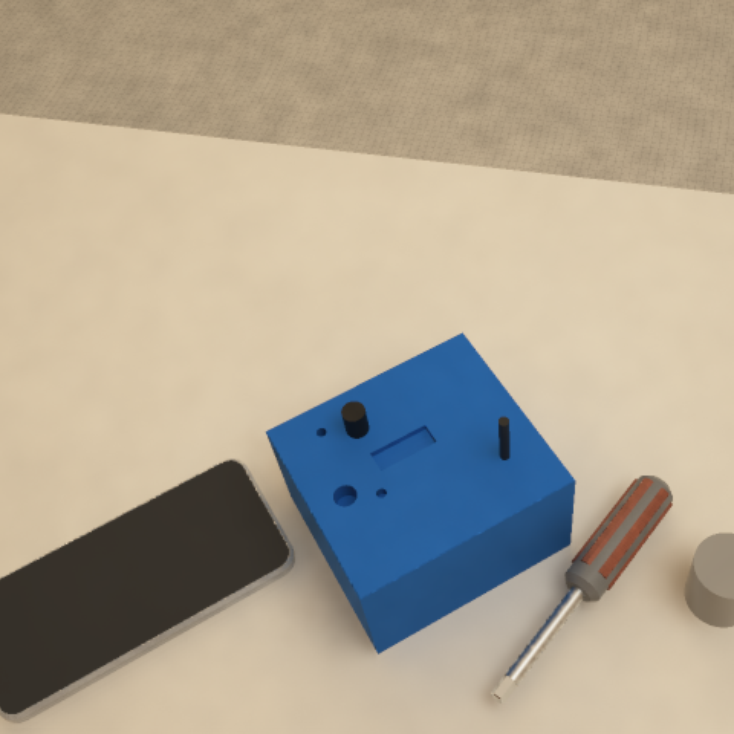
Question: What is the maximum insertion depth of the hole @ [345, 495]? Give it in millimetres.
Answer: 9 mm

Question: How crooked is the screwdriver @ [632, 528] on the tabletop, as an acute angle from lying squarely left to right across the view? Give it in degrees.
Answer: 49 deg

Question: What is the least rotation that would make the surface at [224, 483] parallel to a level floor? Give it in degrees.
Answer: 0 deg

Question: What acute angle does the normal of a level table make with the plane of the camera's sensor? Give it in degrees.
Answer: 54 deg

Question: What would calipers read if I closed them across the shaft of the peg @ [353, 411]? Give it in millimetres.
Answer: 11 mm

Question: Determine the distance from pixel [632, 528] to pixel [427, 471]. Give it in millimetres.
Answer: 101 mm

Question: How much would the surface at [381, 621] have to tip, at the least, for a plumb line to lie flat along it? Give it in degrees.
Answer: 0 deg

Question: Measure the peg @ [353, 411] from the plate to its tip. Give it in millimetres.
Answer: 14 mm

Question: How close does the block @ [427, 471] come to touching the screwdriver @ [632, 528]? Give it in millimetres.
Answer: 8 mm

